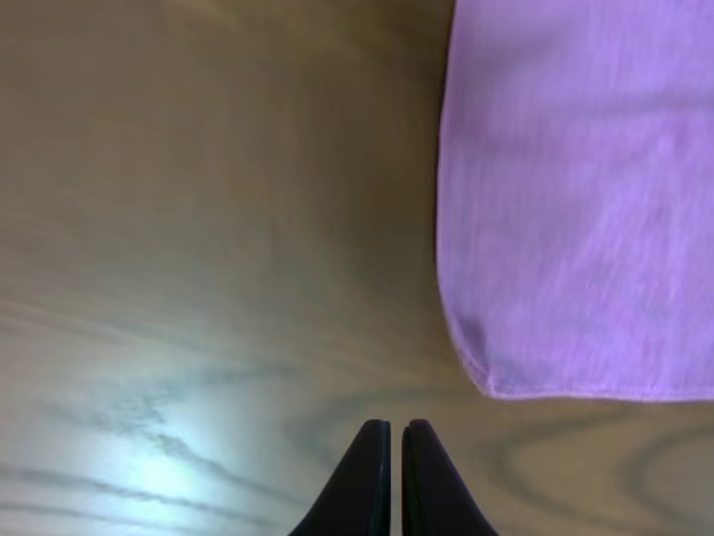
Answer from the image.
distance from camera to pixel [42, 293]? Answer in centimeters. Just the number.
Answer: 26.4
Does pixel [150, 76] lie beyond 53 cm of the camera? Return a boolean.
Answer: false
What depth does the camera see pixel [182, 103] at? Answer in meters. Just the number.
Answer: 0.275
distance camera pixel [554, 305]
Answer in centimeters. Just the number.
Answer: 30.3
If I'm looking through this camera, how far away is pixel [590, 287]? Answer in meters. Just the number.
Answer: 0.306
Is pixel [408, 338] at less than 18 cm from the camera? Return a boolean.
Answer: false
